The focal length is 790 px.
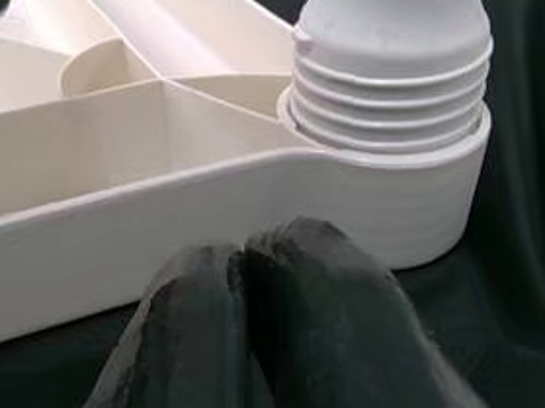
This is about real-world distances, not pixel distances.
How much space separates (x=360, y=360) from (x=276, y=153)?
122mm

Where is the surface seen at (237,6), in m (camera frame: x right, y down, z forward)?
(-0.012, -0.068, 0.272)

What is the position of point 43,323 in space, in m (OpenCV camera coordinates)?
(-0.054, 0.028, 0.184)

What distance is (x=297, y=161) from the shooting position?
188 mm

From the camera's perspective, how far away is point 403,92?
0.186 metres

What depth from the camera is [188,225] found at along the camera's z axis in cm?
18.5

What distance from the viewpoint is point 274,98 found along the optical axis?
225 mm

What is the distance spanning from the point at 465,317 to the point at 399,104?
0.057 m

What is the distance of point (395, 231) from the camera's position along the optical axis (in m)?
0.203

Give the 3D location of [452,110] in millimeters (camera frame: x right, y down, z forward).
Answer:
(41, -22, 191)

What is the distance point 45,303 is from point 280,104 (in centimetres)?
7.9

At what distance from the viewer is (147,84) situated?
0.221 m

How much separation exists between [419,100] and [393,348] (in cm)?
12.5

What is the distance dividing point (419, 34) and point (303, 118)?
34 millimetres

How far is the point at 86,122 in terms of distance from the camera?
0.215 m

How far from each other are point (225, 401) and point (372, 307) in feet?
0.056

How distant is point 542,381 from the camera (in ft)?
0.598

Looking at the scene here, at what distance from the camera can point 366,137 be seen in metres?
0.191
